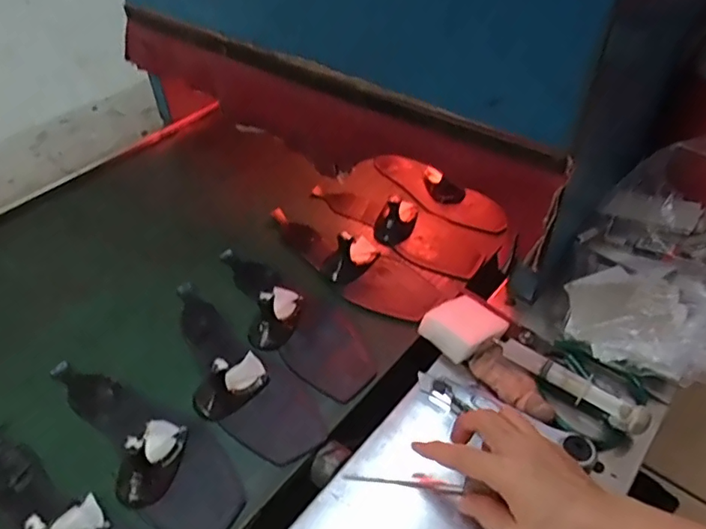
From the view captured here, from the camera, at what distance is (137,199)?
78.9cm

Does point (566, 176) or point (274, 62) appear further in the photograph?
point (274, 62)

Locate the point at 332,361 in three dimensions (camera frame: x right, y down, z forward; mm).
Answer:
(-22, 103, 592)

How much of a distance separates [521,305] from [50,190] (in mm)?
683

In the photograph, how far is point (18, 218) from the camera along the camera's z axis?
778 mm

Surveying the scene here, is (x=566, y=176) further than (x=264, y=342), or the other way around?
(x=264, y=342)

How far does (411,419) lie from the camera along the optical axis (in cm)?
51.7

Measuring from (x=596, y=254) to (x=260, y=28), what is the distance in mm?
490

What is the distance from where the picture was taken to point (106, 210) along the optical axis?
78.0 centimetres

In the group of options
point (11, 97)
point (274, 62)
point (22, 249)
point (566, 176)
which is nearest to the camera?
point (566, 176)

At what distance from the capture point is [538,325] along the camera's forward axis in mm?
584

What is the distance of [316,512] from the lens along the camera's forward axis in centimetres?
45.6

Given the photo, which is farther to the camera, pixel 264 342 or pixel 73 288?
pixel 73 288

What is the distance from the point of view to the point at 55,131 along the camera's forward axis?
941 mm

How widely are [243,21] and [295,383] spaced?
45.8 cm

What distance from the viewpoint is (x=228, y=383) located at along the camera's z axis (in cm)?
55.8

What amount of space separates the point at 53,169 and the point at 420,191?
0.554 metres

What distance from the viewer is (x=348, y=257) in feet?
2.186

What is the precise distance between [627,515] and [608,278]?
0.942 feet

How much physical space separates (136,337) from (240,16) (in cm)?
41.2

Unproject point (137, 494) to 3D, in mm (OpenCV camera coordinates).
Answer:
(-186, 199, 482)

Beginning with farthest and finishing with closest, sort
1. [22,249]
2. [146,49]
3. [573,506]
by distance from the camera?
[146,49] → [22,249] → [573,506]

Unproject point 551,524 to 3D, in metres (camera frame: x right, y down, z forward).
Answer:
(0.135, 0.176, 0.378)
